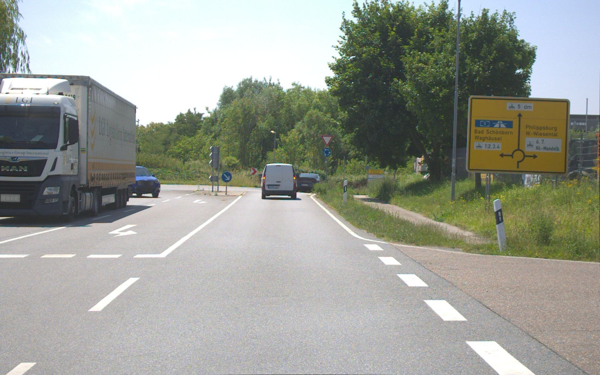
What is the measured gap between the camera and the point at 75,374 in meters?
7.76

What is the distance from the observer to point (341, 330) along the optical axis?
992 centimetres

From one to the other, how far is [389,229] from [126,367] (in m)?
16.9

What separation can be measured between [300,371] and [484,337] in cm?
224

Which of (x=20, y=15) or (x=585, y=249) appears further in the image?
(x=20, y=15)

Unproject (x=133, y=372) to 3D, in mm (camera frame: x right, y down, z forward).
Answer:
(-1221, 1389, 7949)

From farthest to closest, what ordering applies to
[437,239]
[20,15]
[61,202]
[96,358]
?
[20,15] > [61,202] > [437,239] > [96,358]

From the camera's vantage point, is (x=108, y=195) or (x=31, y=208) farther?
(x=108, y=195)

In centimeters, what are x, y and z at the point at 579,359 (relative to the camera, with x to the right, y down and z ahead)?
(223, 138, 846)

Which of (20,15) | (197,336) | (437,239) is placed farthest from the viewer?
(20,15)

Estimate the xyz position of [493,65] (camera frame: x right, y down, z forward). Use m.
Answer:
(7.86, -4.72, 43.00)

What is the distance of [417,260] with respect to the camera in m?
17.1

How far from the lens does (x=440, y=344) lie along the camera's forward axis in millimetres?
9067

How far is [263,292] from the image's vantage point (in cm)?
1250

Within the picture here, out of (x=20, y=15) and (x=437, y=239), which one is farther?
(x=20, y=15)

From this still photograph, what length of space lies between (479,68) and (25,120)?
1969cm

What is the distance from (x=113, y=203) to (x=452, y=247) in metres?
16.5

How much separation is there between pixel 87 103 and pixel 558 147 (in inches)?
582

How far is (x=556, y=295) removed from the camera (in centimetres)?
1250

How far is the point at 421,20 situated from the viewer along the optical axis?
5551cm

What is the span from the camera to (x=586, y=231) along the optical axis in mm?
22295

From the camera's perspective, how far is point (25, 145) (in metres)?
27.7

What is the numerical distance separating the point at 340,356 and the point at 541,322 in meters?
2.88
